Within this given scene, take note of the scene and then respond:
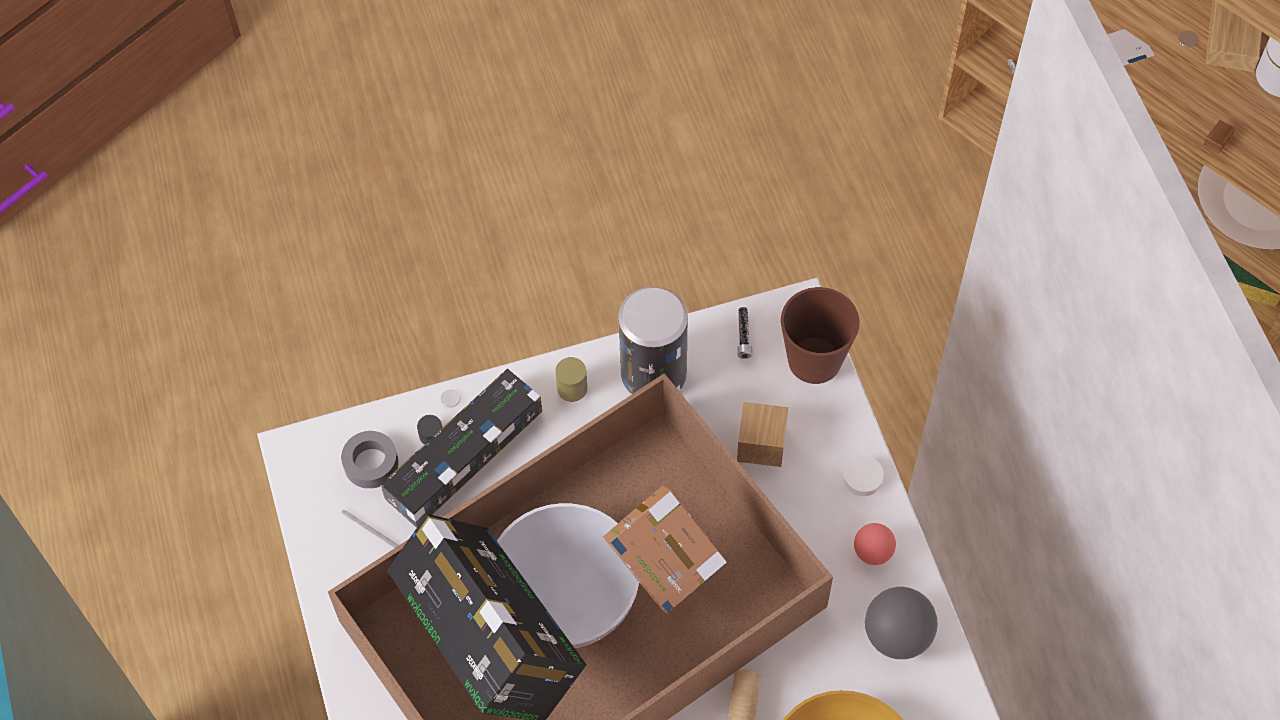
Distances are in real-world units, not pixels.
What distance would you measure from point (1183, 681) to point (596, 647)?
54.7cm

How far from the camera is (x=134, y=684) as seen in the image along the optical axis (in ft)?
8.63

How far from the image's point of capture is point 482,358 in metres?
2.85

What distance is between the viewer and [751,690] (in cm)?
185.3

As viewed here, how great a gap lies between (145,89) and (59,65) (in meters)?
0.20

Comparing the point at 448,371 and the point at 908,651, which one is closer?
the point at 908,651

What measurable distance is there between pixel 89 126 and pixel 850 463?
1.47 meters

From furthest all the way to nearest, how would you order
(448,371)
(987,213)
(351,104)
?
(351,104)
(448,371)
(987,213)

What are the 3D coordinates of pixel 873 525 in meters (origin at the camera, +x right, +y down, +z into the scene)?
(0.220, 0.156, 1.917)

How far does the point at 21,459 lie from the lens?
109.60 inches

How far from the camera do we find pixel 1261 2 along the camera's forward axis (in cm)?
241.1

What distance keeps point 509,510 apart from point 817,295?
367 millimetres

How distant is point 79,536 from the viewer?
272.9cm

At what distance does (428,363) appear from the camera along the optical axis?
2.85 m

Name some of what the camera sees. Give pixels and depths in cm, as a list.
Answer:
- cylinder (571, 379): 199.2 cm

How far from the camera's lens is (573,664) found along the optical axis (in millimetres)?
1750

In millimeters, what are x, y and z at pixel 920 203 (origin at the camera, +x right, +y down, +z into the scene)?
(409, -228, 2965)

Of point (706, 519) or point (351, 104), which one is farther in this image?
point (351, 104)
